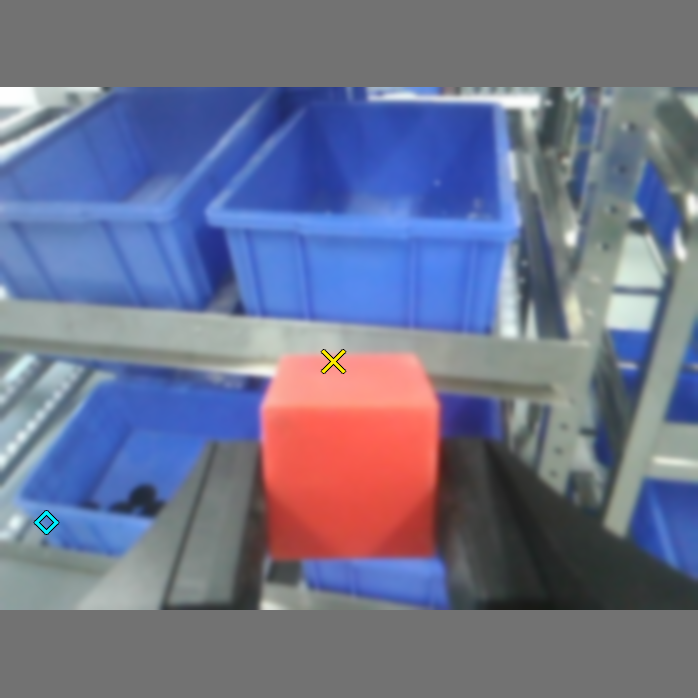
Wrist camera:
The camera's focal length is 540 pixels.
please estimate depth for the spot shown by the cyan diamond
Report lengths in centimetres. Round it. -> 121
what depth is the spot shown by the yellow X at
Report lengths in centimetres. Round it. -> 12
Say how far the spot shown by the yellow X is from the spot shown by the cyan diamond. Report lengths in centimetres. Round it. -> 135
